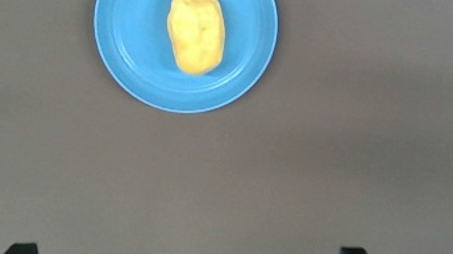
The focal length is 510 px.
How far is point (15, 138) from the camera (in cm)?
61.1
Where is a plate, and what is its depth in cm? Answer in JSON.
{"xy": [125, 26], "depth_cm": 57.1}
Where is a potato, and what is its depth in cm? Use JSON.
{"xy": [196, 32], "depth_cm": 53.3}
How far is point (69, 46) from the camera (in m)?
0.582
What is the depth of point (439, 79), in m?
0.602
